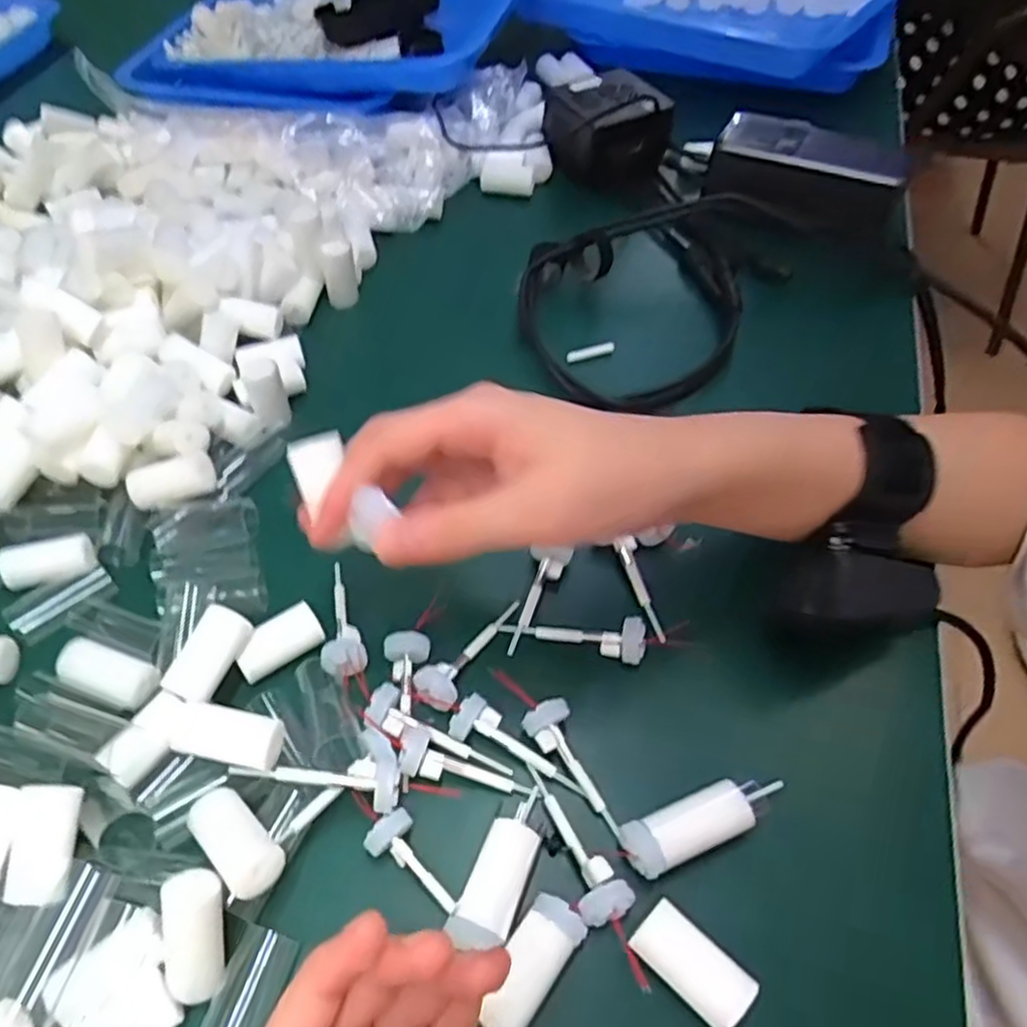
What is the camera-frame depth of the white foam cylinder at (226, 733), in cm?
29.3
